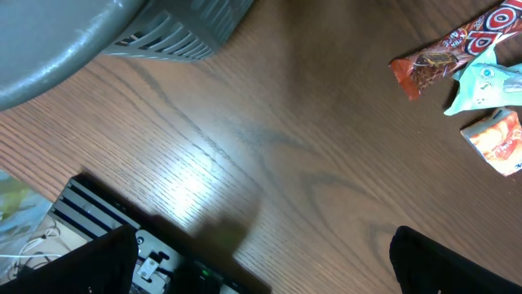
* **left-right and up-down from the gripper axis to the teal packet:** 246 mm to the right, then 3 mm up.
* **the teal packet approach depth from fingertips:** 212 mm.
